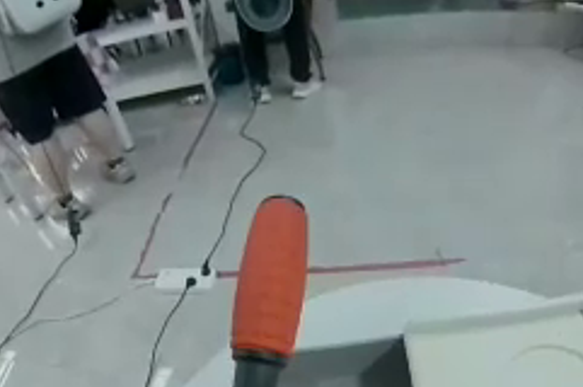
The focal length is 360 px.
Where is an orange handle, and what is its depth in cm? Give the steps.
Location: (267, 284)
Edge pixels: (260, 355), (285, 197)
Size in pixels = sqrt((285 - 260)**2 + (355 - 197)**2) = 160 px
True size ~ 5.3 cm
Depth = focal length * true size / size in pixels = 360 * 5.3 / 160 = 11.9 cm
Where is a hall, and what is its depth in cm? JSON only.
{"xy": [390, 163], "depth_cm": 155.1}
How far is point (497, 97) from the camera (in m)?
1.820
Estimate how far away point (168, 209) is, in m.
1.615
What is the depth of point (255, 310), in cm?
11.4
